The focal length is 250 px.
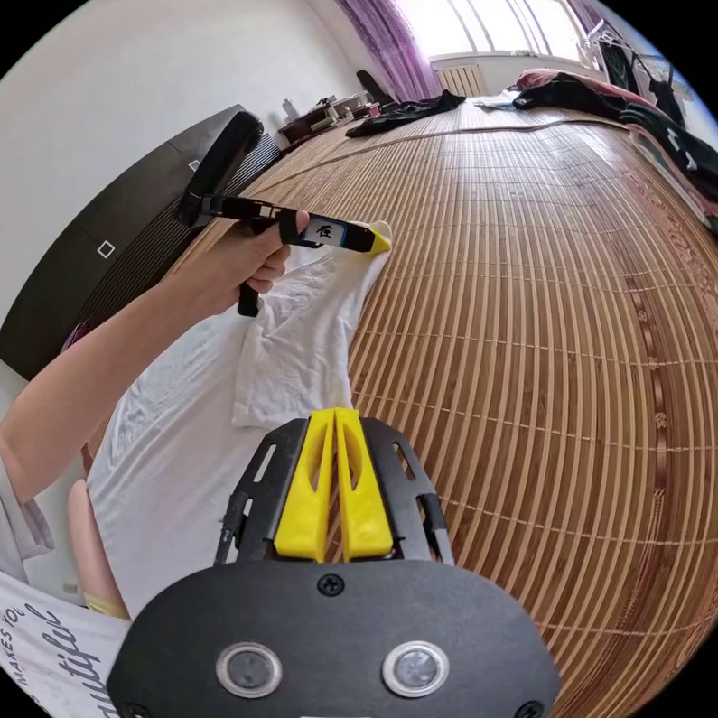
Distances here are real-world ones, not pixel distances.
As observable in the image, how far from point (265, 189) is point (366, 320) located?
1.109m

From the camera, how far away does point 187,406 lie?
15.31 inches

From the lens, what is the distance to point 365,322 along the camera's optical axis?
0.319m

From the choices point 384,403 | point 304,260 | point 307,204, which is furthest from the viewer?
point 307,204

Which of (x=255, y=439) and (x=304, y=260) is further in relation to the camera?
(x=304, y=260)

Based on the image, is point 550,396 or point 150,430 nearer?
point 550,396

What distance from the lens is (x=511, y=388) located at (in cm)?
20.9

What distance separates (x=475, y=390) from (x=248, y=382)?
0.986ft

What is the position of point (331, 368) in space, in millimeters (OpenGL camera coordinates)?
(-33, -12, -300)

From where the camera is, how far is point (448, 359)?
0.820ft

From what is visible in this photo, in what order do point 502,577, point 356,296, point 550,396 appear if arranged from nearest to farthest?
point 502,577 < point 550,396 < point 356,296

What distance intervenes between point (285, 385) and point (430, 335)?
19.0 cm

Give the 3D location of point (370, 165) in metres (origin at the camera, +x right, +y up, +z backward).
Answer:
(0.044, 0.560, -0.623)

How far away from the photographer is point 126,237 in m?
1.128

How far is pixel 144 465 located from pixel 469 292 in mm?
630

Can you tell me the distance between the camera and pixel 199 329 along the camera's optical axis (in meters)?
0.519

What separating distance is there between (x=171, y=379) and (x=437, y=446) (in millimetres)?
556

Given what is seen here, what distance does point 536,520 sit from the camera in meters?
0.144

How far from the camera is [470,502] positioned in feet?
0.569

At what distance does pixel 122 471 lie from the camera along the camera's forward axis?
0.386 metres

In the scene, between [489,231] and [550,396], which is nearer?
[550,396]

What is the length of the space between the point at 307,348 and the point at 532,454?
0.934ft

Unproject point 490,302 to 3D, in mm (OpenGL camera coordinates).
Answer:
(149, 65, -264)
